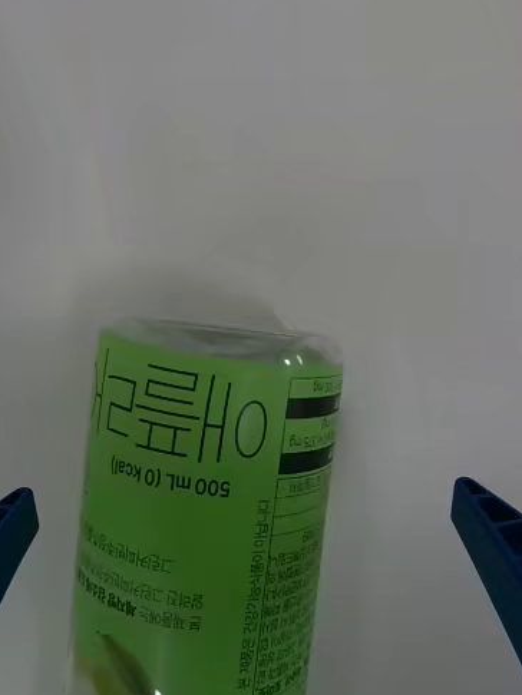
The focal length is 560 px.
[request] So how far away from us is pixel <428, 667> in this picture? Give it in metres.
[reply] 0.189 metres
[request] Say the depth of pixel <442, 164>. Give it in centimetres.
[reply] 18.8 centimetres
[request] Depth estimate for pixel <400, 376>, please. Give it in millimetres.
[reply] 187 millimetres
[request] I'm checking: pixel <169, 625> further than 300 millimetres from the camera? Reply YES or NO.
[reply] NO
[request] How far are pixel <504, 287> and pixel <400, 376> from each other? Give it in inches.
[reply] 1.8 inches
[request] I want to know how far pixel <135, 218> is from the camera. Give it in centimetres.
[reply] 17.4 centimetres
